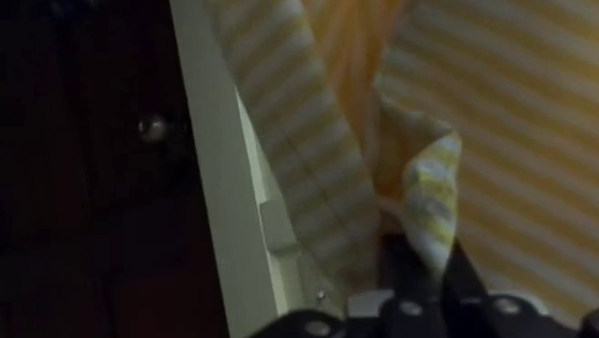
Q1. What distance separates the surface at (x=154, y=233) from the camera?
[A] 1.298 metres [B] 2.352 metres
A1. A

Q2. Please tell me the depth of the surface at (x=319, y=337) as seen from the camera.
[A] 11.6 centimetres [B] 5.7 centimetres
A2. A

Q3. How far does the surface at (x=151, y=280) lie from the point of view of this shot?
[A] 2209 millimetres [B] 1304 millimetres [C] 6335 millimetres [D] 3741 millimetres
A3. B

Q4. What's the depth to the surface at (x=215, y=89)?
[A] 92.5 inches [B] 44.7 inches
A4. B

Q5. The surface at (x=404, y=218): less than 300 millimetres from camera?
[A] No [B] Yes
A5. B

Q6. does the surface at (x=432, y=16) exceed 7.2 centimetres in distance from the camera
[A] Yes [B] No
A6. A

